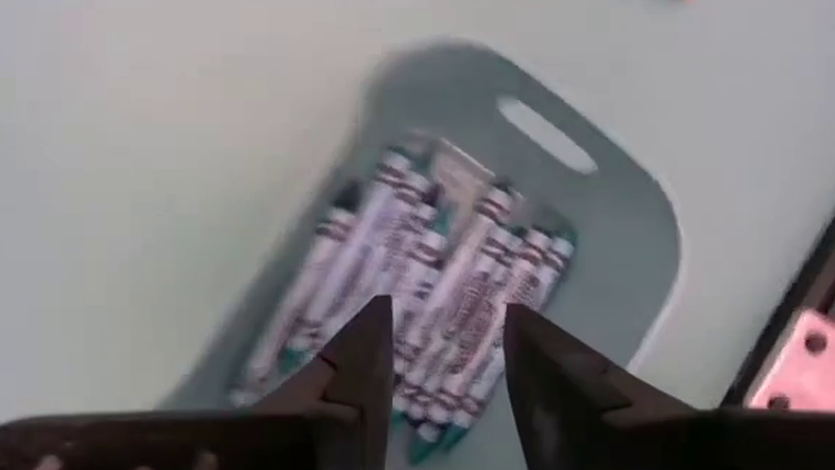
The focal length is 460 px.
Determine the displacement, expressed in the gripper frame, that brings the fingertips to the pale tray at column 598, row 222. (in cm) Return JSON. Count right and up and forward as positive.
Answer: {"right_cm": 5.8, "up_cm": 0.5, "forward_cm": 6.4}
